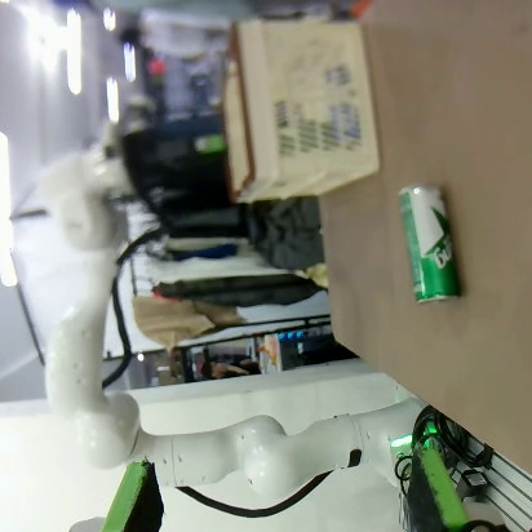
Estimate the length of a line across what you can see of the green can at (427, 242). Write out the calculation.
Actual size ≈ 5.1 cm
Endpoints: (406, 246), (451, 238)
Apparent size = √((451 − 406)² + (246 − 238)²) = 46 px
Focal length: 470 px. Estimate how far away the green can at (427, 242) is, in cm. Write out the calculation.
Depth = focal length × actual size / apparent size = 470 × 5.1 / 46 = 52.1 cm
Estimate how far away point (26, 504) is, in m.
1.540
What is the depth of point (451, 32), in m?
0.410
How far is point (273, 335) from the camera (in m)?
2.542
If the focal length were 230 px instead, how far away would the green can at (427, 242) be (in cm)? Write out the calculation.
Depth = focal length × actual size / apparent size = 230 × 5.1 / 46 = 25.5 cm
